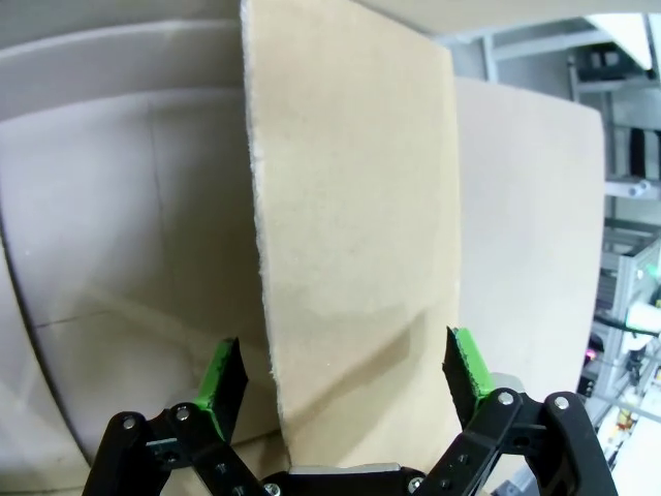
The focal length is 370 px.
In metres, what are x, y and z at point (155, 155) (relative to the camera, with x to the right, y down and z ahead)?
(-0.099, -0.057, 0.191)

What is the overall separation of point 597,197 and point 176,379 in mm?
581

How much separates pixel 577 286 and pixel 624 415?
1357mm

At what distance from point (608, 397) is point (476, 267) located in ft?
4.53

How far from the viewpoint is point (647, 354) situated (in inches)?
52.77

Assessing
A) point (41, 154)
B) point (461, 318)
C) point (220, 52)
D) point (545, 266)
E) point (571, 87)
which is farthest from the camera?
point (571, 87)

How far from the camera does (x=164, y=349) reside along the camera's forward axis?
21.4 centimetres

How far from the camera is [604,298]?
1.31m

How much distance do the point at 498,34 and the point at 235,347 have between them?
74.15 inches

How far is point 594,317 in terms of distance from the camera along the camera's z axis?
119.6 centimetres

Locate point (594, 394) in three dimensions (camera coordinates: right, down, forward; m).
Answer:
(1.070, 0.558, 1.193)

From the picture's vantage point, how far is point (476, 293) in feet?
1.15

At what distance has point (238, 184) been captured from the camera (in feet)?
0.71

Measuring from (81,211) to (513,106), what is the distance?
388mm

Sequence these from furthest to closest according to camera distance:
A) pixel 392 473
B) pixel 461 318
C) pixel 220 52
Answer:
pixel 461 318, pixel 220 52, pixel 392 473

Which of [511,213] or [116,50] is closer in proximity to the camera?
[116,50]

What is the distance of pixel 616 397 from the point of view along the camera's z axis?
1156 mm

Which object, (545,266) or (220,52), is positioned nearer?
(220,52)

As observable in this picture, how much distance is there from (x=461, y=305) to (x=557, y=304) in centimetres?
20.9

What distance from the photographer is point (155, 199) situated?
196 millimetres

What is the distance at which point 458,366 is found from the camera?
4.92 inches

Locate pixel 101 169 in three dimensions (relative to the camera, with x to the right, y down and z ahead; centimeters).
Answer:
(-12.7, -4.8, 17.8)

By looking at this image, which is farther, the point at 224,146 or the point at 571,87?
the point at 571,87
